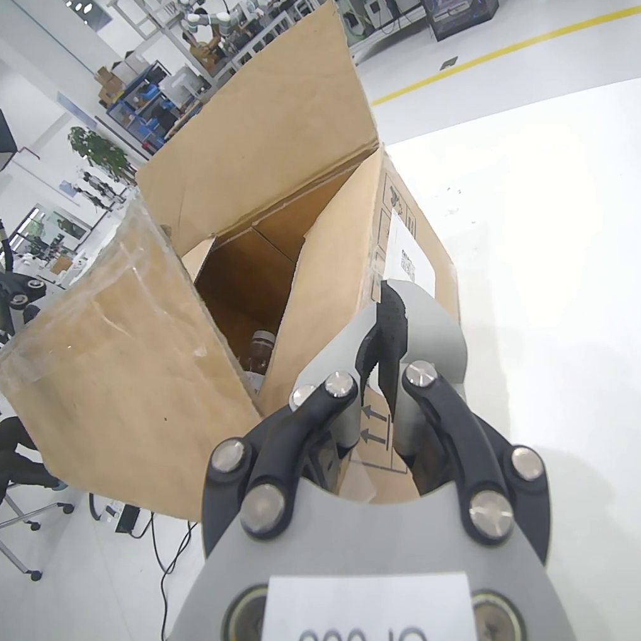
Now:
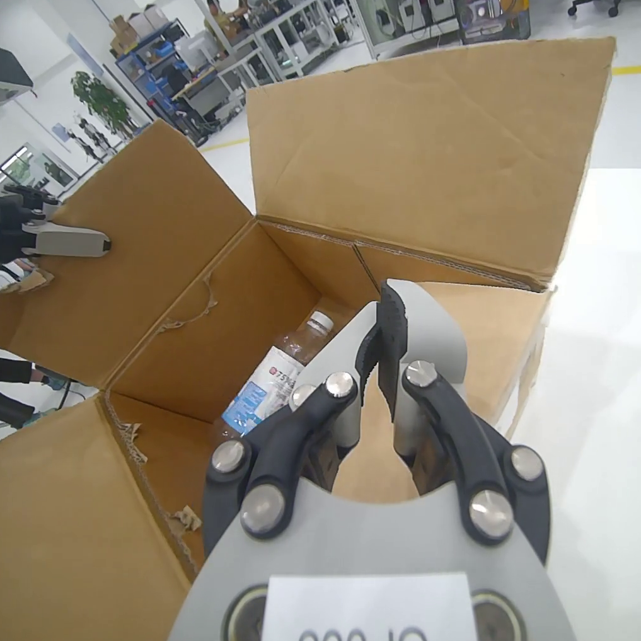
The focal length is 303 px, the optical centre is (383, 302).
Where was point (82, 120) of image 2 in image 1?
[86, 174]
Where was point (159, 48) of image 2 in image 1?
[145, 91]
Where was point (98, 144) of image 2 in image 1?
[104, 194]
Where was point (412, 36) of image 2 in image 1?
[382, 31]
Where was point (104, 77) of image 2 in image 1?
[98, 128]
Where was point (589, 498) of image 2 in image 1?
[585, 422]
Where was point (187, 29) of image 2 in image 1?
[168, 69]
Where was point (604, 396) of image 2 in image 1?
[591, 313]
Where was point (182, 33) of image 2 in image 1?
[164, 73]
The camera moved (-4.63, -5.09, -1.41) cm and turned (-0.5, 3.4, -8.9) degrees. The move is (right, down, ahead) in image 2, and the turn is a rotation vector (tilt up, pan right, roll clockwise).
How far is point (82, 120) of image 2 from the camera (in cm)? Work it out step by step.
Match in image 1: (86, 174)
Lens distortion: too large to triangulate
Depth ≈ 462.1 cm
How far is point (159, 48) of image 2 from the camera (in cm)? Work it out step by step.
Match in image 1: (145, 91)
Lens distortion: too large to triangulate
Depth ≈ 425.0 cm
